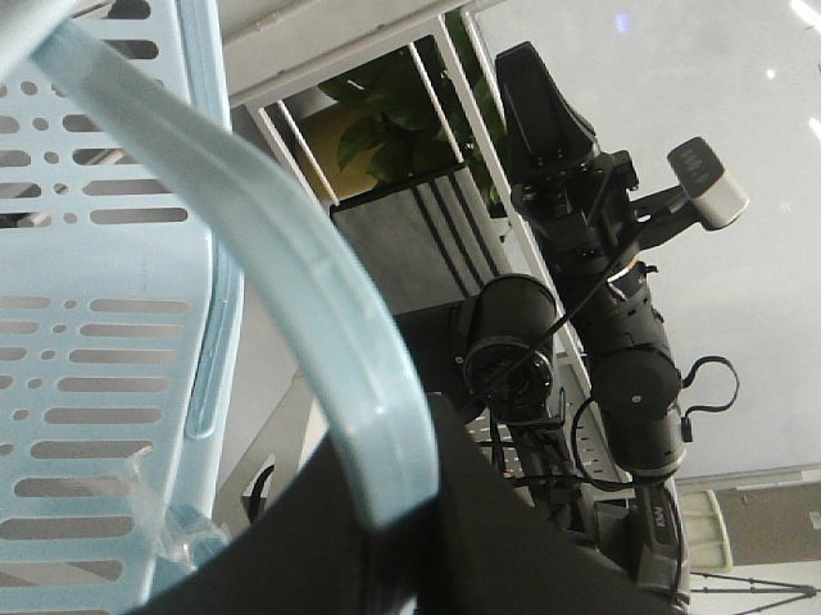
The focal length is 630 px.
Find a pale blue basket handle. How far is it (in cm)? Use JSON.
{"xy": [307, 295], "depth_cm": 7.7}
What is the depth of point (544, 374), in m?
0.471
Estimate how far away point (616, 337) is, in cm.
43.5
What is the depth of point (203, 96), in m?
0.264
